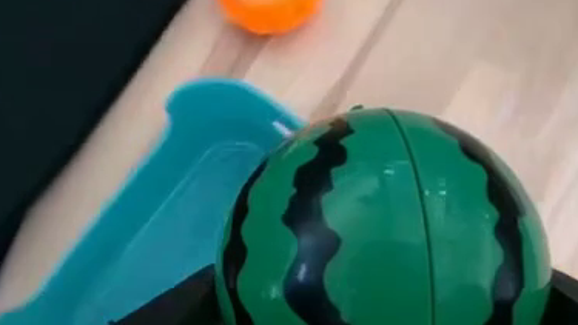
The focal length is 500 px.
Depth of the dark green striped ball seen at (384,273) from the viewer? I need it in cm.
6.4 centimeters.

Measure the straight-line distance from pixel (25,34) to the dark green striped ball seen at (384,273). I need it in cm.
23.0 centimeters.

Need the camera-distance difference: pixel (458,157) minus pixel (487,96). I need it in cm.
-16.8 centimeters.

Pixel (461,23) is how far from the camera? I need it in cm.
24.6 centimeters.

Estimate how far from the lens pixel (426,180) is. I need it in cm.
6.9 centimeters.

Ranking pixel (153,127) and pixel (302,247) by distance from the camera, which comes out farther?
Pixel (153,127).

